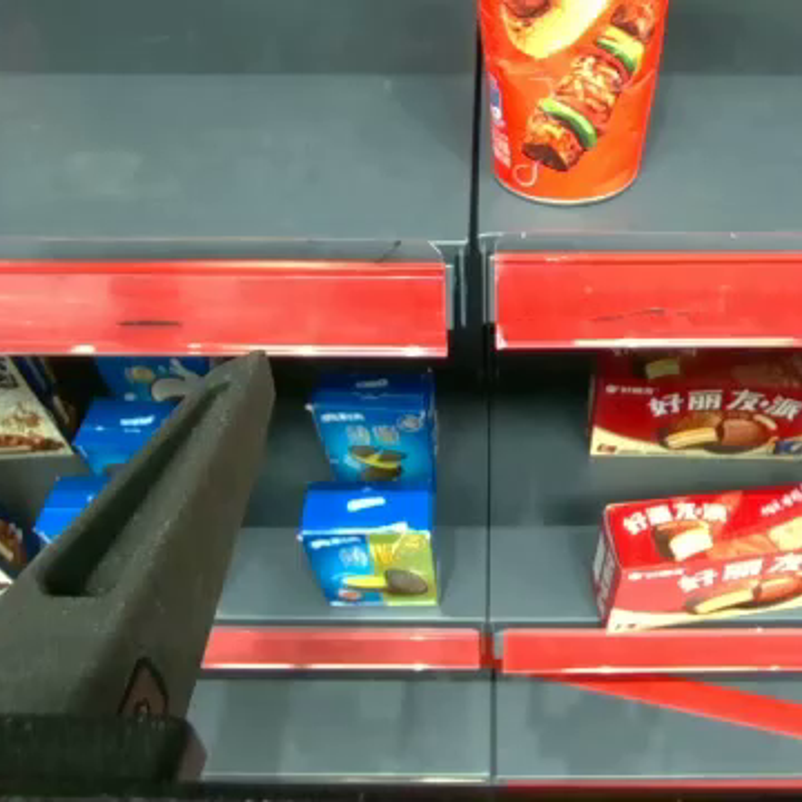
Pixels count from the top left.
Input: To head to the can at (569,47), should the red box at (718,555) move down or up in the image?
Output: up
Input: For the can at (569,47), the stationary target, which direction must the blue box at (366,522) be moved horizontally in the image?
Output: right
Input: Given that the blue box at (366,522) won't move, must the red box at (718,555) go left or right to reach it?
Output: left
